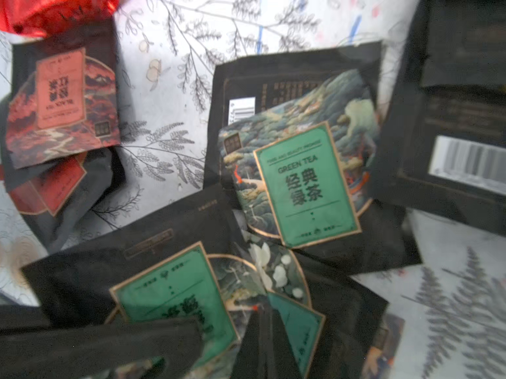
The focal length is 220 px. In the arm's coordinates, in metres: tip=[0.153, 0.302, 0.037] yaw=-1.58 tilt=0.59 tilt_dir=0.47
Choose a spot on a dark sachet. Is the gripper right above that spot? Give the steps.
Dark sachet: at (478, 158)
Spot straight below the gripper: (274, 307)
Gap right in the image ≈ 0.084 m
Gap up in the image ≈ 0.064 m
Image right, in the arm's axes = (cos(yaw), sin(yaw)) = (cos(-1.58), sin(-1.58)) = (-0.009, -1.000)
Image up, in the arm's axes = (-sin(yaw), cos(yaw)) = (1.000, -0.009)
Move = gap right * image right + gap up * image up = 0.084 * (-0.009, -1.000) + 0.064 * (1.000, -0.009) = (0.063, -0.085) m
New position = tip + move = (0.153, 0.302) + (0.063, -0.085) = (0.216, 0.217) m
Length of the move = sqrt(0.063^2 + (-0.085)^2) = 0.106 m
Lined up (within 0.02 m)? 0.106 >= 0.02, so no
